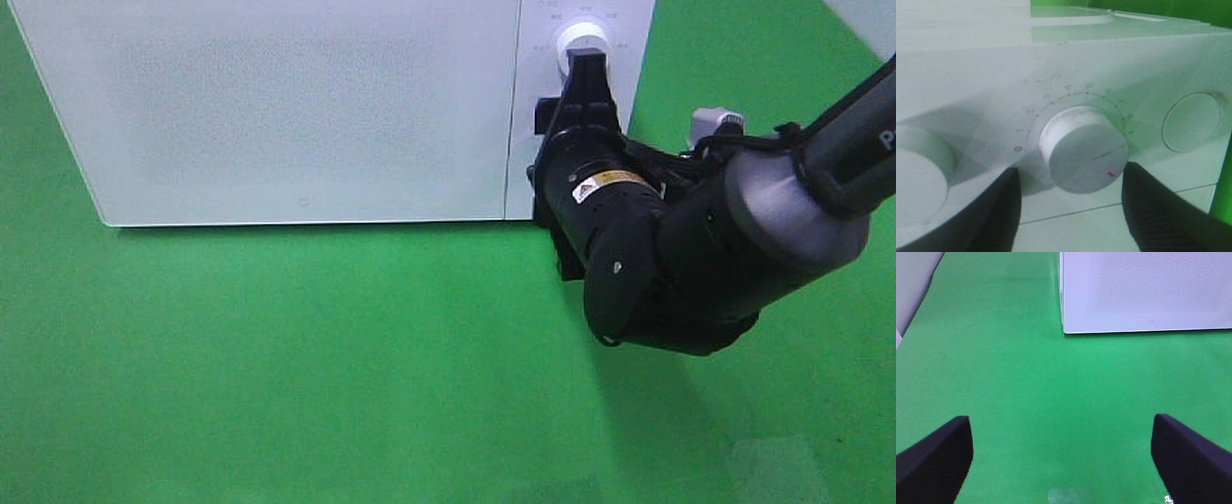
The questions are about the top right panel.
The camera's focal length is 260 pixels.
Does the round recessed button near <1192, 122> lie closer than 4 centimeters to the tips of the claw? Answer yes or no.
No.
